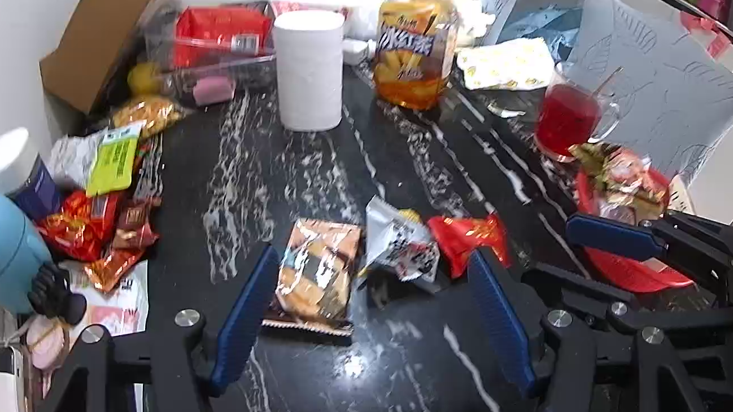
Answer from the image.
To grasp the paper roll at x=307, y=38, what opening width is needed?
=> 7.2cm.
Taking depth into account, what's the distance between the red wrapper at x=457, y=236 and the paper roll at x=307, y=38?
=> 23.7cm.
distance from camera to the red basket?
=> 24.0cm.
